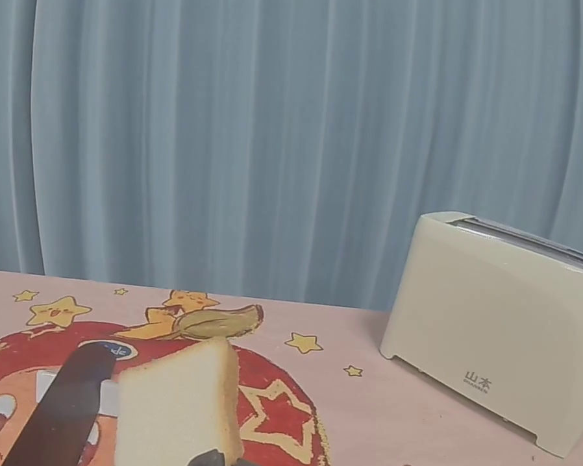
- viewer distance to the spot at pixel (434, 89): 857 mm
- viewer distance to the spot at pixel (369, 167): 910 mm
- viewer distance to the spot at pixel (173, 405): 100 mm
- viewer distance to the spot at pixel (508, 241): 282 mm
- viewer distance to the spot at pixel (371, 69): 848 mm
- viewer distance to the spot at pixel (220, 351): 116 mm
